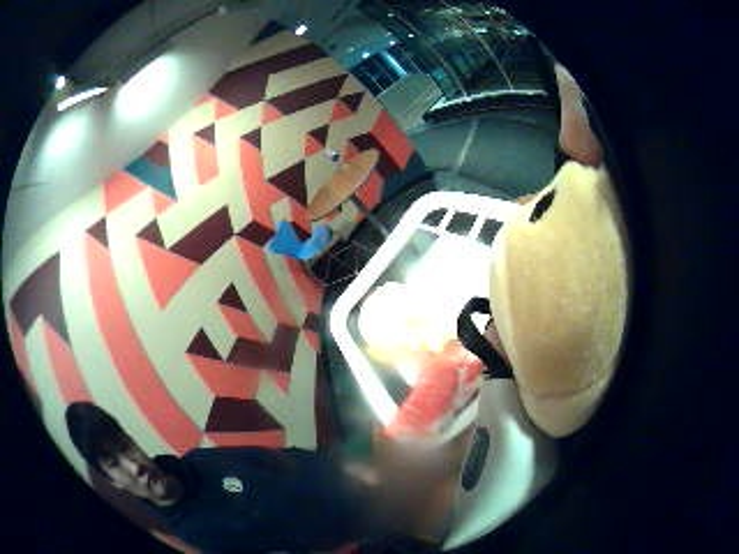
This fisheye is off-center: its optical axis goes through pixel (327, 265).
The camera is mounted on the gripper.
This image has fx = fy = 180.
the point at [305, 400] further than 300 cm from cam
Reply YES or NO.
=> NO.
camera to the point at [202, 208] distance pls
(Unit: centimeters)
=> 152.6 cm.
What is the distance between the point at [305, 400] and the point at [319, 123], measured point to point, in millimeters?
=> 3016 mm.
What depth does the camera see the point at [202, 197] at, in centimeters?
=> 153.9 cm.
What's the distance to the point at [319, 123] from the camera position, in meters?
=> 1.885 m.
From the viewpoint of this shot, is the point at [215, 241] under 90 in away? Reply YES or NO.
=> YES.
